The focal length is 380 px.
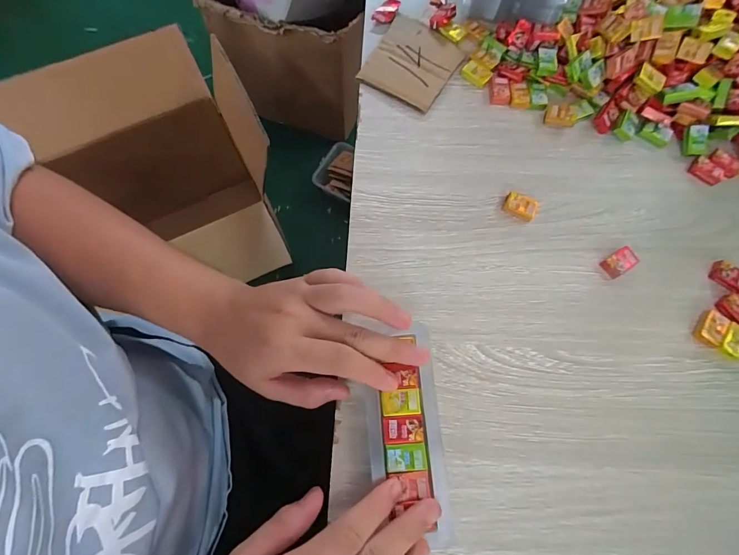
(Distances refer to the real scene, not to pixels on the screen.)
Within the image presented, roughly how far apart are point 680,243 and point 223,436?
47.0 cm

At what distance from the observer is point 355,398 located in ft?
0.912

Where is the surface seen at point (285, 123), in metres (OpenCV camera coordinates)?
(-0.250, -0.457, 1.140)

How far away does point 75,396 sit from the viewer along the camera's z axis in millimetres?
236

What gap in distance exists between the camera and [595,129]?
0.360 m

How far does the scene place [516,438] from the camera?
275 millimetres

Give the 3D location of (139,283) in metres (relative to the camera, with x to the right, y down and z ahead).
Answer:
(-0.179, 0.005, 0.300)

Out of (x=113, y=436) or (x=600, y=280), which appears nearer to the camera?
(x=113, y=436)

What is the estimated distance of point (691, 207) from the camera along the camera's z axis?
1.125 feet

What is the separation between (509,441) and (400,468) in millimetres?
85

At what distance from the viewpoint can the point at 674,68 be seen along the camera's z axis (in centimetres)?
35.3

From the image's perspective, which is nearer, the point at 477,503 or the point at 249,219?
the point at 477,503

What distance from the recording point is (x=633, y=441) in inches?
10.94

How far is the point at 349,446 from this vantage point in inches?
10.58

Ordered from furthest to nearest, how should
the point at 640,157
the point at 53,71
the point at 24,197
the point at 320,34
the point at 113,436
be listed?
the point at 320,34
the point at 53,71
the point at 640,157
the point at 24,197
the point at 113,436

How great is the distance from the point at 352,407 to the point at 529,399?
5.14 inches

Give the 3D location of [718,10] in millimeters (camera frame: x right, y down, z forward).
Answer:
(312, -238, 344)

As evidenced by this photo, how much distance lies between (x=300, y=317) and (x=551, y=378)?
0.193 meters

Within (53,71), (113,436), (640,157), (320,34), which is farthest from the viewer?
(320,34)

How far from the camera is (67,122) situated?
0.732 metres

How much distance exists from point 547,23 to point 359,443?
1.400 feet

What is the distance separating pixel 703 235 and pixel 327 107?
0.924 m

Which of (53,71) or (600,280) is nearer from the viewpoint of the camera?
(600,280)
